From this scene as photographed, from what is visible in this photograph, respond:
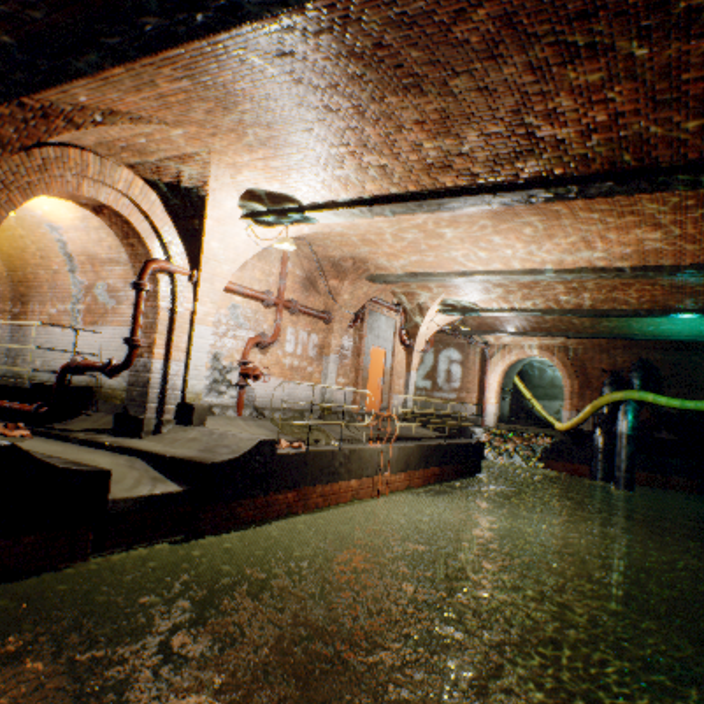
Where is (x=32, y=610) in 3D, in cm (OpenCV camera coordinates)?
(-367, 296, 645)

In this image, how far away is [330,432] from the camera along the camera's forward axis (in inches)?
567

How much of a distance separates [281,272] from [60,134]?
21.0ft

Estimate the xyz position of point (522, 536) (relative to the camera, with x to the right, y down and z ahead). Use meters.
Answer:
(7.39, 8.01, 24.56)

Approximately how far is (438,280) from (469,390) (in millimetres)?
15323

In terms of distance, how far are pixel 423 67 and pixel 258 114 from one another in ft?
8.16

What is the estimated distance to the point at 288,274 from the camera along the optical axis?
45.8 ft

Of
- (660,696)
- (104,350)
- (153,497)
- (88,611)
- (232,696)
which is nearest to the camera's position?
(88,611)

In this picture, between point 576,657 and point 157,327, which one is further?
point 576,657

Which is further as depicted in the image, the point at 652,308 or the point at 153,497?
the point at 652,308

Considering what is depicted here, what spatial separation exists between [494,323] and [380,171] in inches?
595

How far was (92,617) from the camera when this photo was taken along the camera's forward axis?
734 cm

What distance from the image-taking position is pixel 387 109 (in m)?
7.06

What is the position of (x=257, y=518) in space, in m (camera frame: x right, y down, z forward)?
(-1.67, 2.91, 9.84)

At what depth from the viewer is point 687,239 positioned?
1049 cm

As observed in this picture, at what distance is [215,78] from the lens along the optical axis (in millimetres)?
6504

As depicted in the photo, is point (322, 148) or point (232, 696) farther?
point (232, 696)

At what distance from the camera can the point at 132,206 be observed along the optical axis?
998 centimetres

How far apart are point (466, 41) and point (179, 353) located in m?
7.67

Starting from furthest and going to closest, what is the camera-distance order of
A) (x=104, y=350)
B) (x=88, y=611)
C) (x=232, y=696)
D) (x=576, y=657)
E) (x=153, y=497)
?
(x=576, y=657) > (x=104, y=350) > (x=232, y=696) > (x=153, y=497) > (x=88, y=611)

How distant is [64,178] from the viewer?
8865 millimetres

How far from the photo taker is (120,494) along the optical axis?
764cm

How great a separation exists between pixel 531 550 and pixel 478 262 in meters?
15.6
